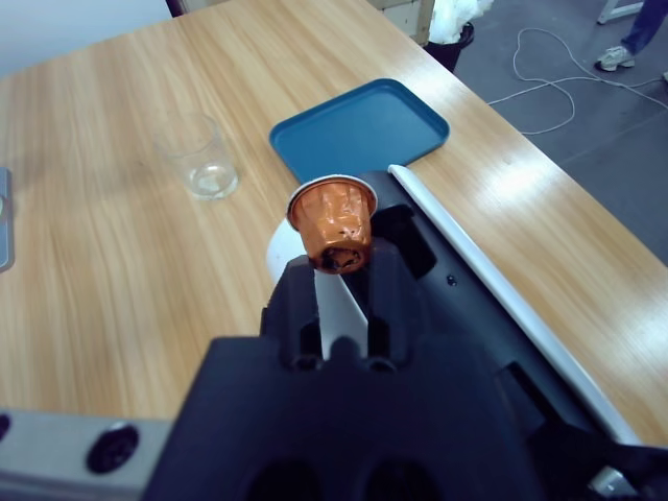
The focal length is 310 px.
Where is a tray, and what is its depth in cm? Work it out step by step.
Position in the image: (377, 125)
Edge pixels: (289, 167), (427, 105)
Span in the image = √((427 − 289)² + (167 − 105)²) = 151 px
True span ≈ 23.5 cm
Depth = focal length × true span / span in the image = 310 × 23.5 / 151 = 48.2 cm
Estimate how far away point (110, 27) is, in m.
0.627
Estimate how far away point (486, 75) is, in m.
1.687
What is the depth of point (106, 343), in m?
0.335
